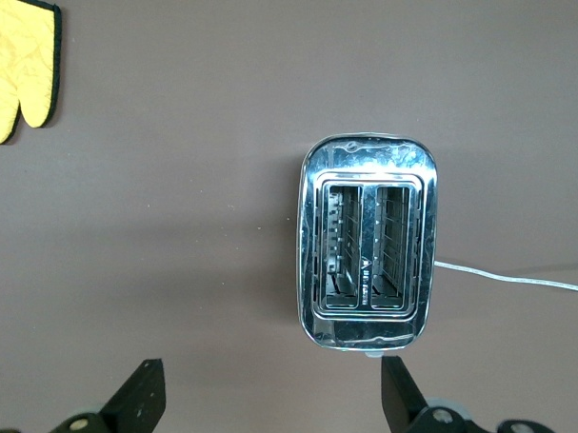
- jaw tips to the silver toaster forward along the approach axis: 0.252 meters
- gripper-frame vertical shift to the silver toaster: up by 0.005 meters
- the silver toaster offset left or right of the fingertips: right by 0.091 meters
